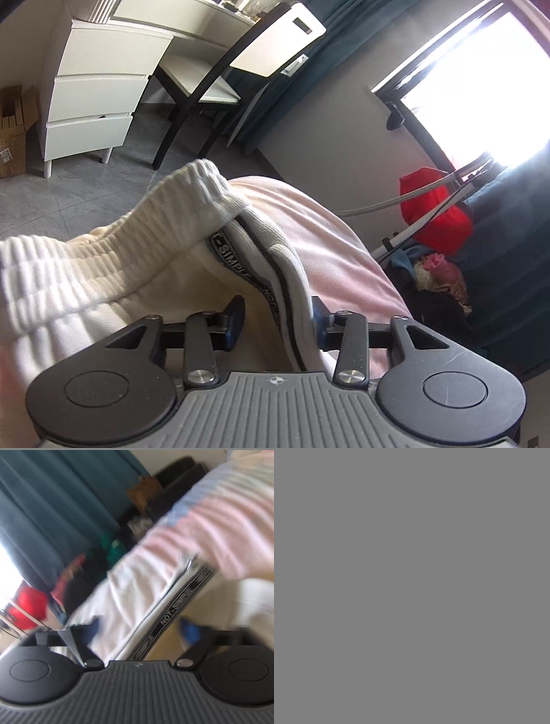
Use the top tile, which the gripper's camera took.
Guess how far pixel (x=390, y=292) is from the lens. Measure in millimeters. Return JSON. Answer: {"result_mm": 392}
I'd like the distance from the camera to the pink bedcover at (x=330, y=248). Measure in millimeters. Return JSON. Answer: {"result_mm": 350}
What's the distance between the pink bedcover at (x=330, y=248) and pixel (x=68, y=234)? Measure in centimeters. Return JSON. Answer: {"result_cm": 84.6}
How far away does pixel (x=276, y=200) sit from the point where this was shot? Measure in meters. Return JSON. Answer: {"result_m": 0.355}
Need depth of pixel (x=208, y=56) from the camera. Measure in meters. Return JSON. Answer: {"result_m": 1.026}
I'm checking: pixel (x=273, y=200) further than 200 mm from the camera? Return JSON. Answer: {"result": true}
